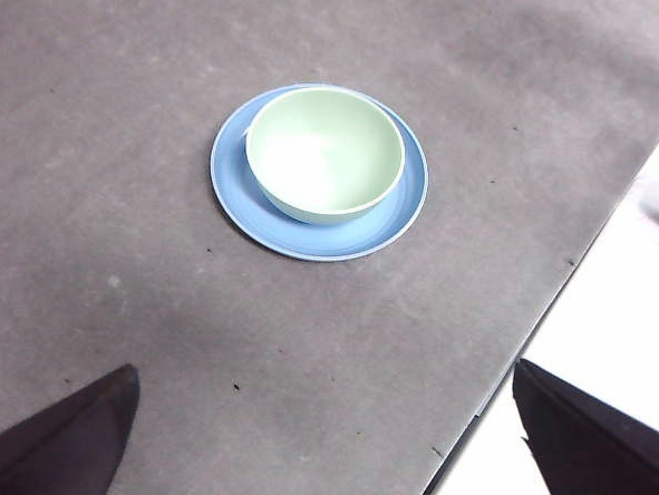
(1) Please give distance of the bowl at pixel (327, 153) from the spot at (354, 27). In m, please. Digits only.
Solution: 0.200
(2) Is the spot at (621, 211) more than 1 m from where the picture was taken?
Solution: no
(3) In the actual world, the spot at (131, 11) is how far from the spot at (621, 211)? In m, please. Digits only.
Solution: 0.567
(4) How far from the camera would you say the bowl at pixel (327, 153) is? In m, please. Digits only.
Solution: 0.496
